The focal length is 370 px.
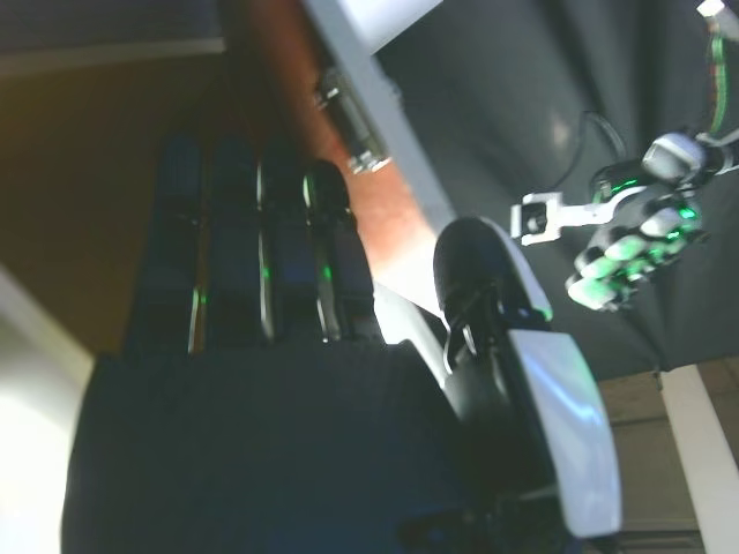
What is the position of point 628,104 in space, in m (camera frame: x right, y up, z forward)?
(0.477, 0.362, 0.659)

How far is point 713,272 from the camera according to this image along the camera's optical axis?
2.469ft

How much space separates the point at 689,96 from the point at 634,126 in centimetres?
10.3

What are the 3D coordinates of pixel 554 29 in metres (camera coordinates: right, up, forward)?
(0.318, 0.470, 0.617)

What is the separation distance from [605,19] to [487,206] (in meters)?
0.386

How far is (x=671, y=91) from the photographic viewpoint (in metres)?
0.640

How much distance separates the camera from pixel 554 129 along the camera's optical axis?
71.4 cm

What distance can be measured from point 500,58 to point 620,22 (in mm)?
202

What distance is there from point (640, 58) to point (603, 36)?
0.082 meters

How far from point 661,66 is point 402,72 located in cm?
46.9

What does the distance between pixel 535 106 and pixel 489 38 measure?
5.99 inches

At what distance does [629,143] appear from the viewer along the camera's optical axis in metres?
0.692

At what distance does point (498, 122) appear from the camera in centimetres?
73.2

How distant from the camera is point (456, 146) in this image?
2.562 feet

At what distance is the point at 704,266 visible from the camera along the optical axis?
2.454 feet

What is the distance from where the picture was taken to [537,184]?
78.7 centimetres

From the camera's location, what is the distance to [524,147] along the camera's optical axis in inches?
29.41

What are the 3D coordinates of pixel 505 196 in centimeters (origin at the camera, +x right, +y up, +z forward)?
(29.6, 22.8, 81.8)
